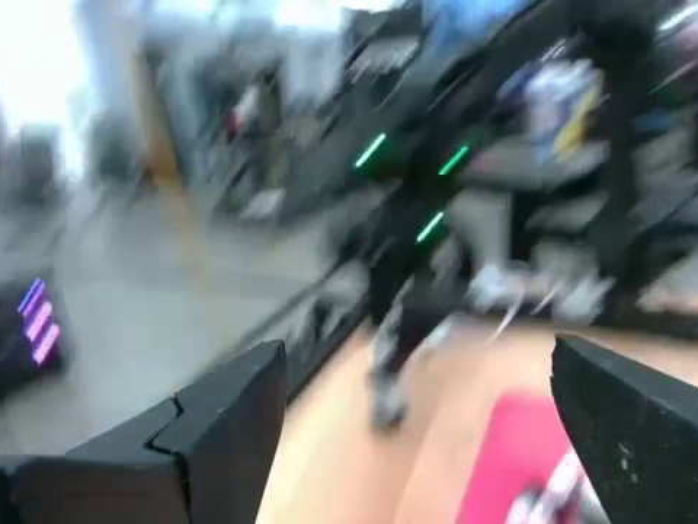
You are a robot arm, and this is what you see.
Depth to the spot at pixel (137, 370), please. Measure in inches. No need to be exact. Looking through the camera, the spot at pixel (137, 370) is about 87 inches away.
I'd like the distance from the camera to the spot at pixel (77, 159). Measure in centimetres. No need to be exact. Relative to the camera, the spot at pixel (77, 159) sits at a depth of 437 centimetres.
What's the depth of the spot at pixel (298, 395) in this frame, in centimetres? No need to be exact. The distance between the lens and the spot at pixel (298, 395) is 56 centimetres.
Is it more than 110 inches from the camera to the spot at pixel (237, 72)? yes
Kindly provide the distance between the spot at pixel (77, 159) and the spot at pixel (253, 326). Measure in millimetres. The Euclidean distance from the spot at pixel (77, 159) to the spot at pixel (253, 326) measures 2940 millimetres.
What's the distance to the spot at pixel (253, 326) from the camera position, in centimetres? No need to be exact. The distance between the lens and the spot at pixel (253, 326) is 257 centimetres.
